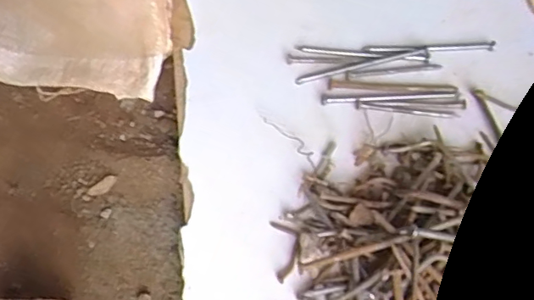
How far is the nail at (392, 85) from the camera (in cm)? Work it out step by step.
Endpoints: (327, 84), (458, 89)
Actual size ≈ 9.8 cm
Size in pixels = √((458 - 327)² + (89 - 84)²) = 131 px
Focal length ≈ 520 px
Distance = focal length × actual size / size in pixels = 520 × 9.8 / 131 = 38.9 cm
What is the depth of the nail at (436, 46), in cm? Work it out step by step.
Endpoints: (362, 47), (495, 45)
Actual size ≈ 10.6 cm
Size in pixels = √((495 - 362)² + (47 - 45)²) = 133 px
Distance = focal length × actual size / size in pixels = 520 × 10.6 / 133 = 41.4 cm
